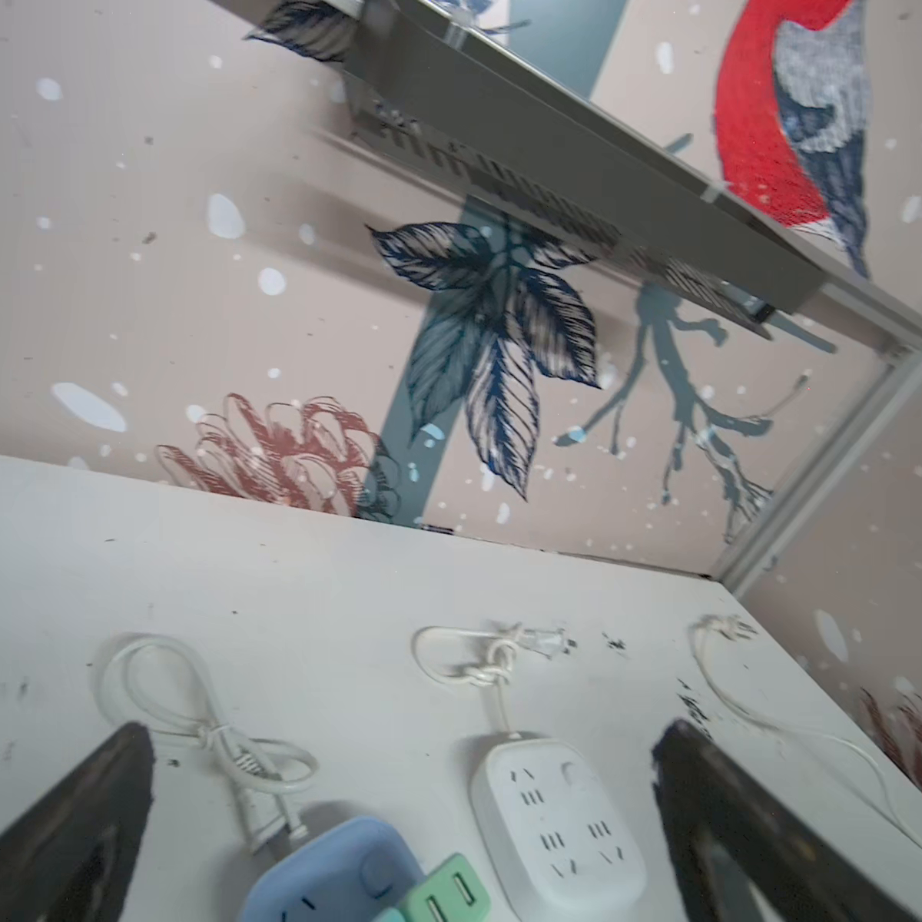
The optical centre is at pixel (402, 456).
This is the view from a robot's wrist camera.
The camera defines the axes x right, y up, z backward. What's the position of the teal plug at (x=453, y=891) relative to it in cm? (2.3, -18.7, -23.4)
